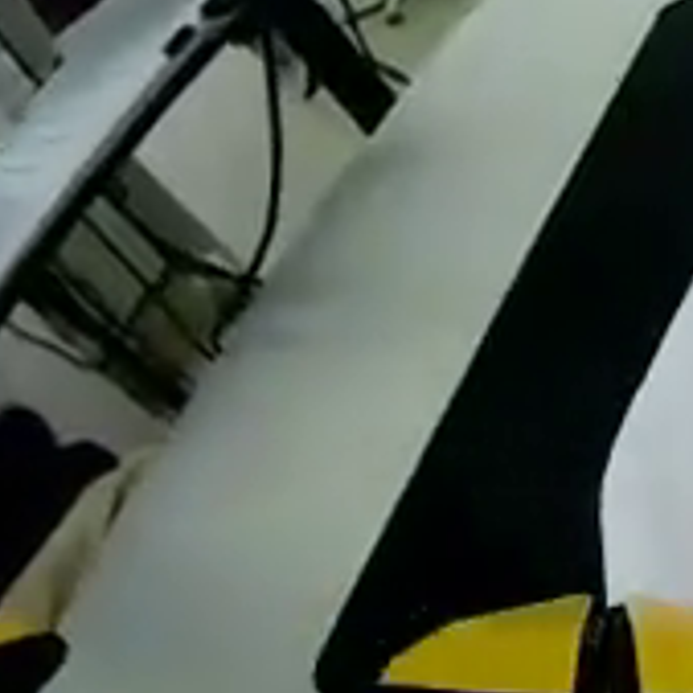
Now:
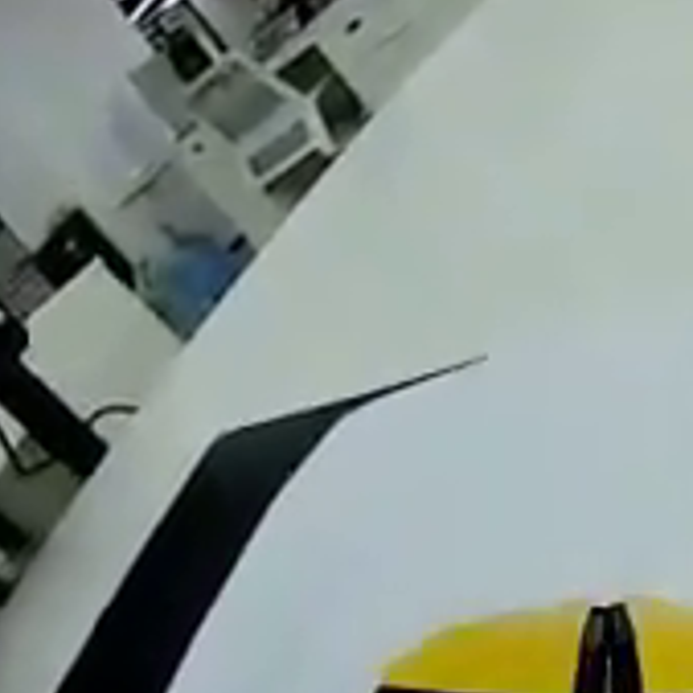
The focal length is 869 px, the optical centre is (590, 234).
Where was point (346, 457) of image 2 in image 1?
out of view
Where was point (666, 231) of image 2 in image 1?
out of view
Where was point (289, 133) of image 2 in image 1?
out of view
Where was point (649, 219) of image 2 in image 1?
out of view
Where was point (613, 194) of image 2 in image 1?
out of view
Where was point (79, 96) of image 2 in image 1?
out of view
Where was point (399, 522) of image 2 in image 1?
out of view
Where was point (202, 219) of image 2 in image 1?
out of view
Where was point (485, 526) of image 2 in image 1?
out of view
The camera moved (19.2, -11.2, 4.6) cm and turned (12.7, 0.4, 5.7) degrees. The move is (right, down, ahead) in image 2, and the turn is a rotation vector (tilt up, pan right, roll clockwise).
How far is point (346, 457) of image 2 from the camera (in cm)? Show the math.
In image 1: out of view, so can't triangulate
Depth ≈ 26.5 cm
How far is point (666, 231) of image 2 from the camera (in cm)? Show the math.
In image 1: out of view, so can't triangulate
Depth ≈ 25.7 cm
